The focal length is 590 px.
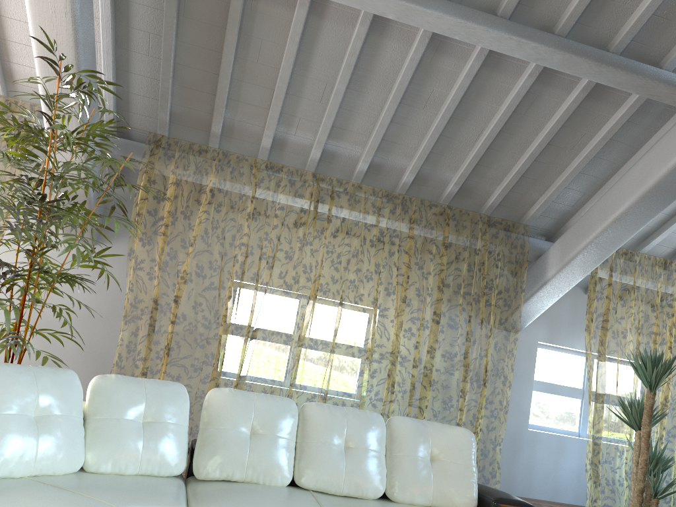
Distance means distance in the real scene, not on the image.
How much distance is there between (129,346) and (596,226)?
27.3 ft

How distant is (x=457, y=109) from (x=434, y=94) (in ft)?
0.80

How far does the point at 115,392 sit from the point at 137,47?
108 inches

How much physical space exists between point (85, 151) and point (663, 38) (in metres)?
3.87

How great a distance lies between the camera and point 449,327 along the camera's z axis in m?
10.7

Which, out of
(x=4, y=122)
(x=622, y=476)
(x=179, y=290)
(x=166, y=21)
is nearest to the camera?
(x=4, y=122)

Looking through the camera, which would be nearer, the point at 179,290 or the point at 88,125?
the point at 88,125

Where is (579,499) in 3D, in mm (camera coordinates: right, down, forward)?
(2548, 2590, 6165)

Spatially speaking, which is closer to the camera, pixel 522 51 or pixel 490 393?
pixel 522 51

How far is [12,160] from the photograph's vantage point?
3616 mm

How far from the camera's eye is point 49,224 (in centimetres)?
357

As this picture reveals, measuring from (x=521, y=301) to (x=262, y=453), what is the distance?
8.75m

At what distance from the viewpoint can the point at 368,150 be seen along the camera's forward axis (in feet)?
16.1

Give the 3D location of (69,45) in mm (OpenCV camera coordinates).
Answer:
(-1670, -1296, 3642)

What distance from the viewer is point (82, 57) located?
3748 millimetres

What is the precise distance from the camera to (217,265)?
10.9m

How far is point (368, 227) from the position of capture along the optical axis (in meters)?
10.6

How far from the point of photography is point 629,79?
13.1 feet

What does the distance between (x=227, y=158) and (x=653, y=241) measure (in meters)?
7.76

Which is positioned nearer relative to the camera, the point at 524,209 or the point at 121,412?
the point at 121,412

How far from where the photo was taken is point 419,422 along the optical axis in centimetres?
315

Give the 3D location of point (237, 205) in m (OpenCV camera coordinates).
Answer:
(-1.93, -0.92, 11.24)

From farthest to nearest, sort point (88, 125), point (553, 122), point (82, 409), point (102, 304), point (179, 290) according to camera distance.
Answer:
1. point (179, 290)
2. point (102, 304)
3. point (553, 122)
4. point (88, 125)
5. point (82, 409)
